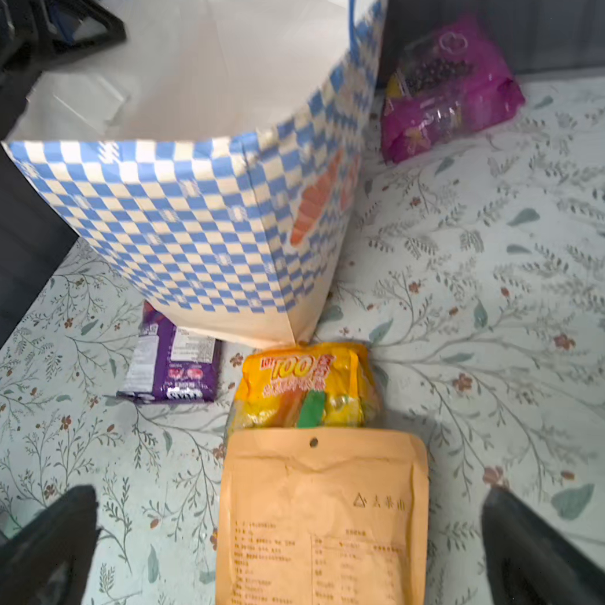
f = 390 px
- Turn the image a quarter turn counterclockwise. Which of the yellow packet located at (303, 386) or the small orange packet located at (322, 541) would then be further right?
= the small orange packet
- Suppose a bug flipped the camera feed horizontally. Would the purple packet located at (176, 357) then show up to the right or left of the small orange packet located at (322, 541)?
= right
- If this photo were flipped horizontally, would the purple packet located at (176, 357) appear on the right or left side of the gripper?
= right
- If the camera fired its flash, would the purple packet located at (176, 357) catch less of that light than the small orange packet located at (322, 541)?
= yes
